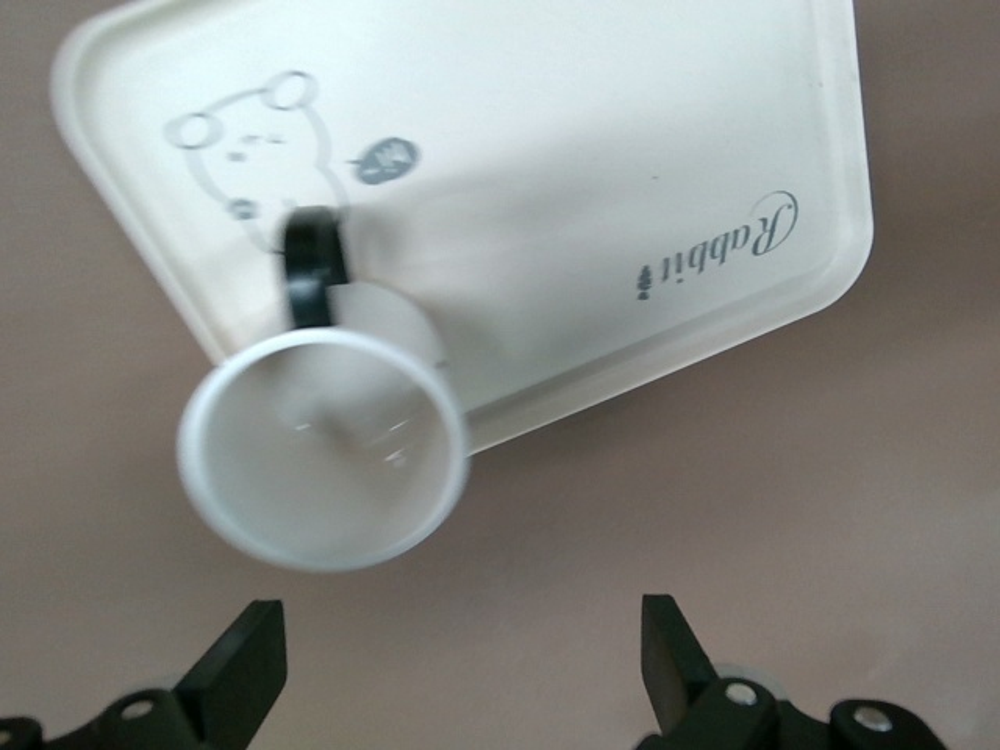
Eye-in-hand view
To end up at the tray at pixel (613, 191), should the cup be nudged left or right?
right
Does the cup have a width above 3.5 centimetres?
yes
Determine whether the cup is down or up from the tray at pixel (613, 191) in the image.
down
